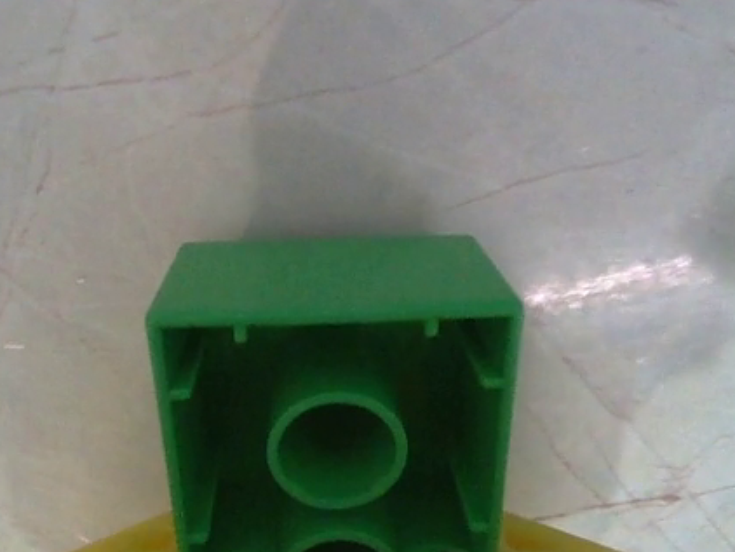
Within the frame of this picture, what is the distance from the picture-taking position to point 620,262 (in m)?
0.084

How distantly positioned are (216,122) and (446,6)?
1.04 inches

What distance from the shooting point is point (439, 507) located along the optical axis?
0.251 feet

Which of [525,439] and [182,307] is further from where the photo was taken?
[525,439]

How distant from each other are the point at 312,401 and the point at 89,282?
0.032 meters

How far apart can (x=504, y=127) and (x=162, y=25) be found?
0.037 m

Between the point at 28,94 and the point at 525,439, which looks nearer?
the point at 28,94

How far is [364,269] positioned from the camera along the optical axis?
68 mm

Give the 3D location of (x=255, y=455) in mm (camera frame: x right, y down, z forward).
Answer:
(-13, 21, 78)

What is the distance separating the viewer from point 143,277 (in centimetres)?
7.7

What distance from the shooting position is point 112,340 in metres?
0.080

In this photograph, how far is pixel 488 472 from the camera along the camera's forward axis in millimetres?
67

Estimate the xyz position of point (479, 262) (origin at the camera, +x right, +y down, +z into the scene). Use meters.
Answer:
(0.011, -0.001, 0.070)

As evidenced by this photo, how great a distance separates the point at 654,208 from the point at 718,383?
28mm

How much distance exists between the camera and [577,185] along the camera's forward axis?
0.260 ft

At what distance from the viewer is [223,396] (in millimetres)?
77

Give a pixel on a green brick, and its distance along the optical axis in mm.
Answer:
[335, 446], 72 mm
